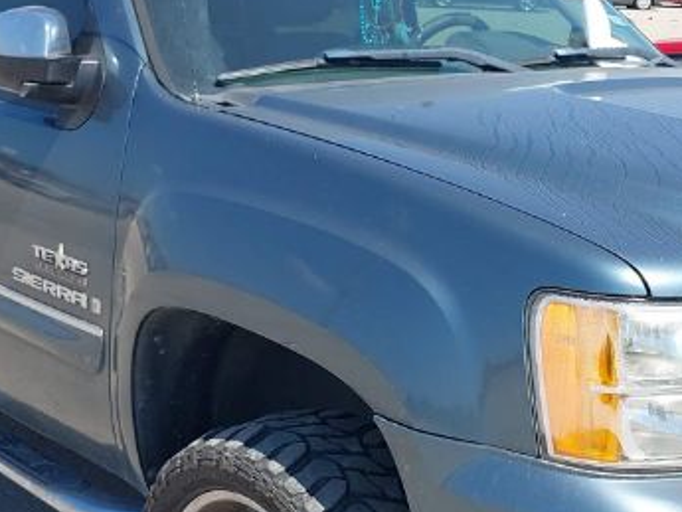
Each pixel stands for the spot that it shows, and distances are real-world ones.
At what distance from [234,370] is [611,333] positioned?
120cm

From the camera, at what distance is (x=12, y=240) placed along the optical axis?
3459 mm

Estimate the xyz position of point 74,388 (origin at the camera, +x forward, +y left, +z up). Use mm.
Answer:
(3343, 639, -318)

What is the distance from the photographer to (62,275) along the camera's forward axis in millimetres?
3283

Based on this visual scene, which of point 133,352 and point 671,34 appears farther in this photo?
point 671,34

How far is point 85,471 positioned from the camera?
4.43 metres

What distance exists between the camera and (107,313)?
312 centimetres

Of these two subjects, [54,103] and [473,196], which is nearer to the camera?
[473,196]

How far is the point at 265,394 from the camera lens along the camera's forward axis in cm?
324

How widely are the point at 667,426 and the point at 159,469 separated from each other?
1362mm

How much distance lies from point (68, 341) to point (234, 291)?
2.45ft

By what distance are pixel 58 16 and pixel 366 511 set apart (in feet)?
4.55

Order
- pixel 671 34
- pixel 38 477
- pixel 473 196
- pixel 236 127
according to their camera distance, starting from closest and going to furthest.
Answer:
1. pixel 473 196
2. pixel 236 127
3. pixel 38 477
4. pixel 671 34

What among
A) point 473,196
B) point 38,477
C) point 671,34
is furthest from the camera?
point 671,34

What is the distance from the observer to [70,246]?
3.24 m

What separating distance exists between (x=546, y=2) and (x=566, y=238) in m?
1.85

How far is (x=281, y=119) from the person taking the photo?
2.87 metres

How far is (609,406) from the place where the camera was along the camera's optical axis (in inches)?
85.8

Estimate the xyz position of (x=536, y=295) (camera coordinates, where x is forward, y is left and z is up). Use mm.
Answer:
(2218, -313, -63)

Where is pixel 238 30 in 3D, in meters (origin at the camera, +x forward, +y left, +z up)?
(3.31, 0.24, 0.53)

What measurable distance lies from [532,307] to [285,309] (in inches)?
21.4

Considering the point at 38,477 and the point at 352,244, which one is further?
the point at 38,477

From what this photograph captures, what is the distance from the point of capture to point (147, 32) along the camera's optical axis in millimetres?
3223
